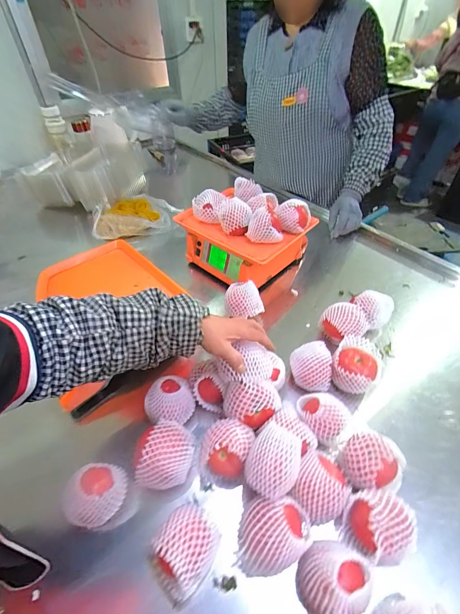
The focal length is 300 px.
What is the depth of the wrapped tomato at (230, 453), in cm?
45.2
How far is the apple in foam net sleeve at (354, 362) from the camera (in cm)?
55.3
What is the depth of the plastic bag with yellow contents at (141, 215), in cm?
98.3
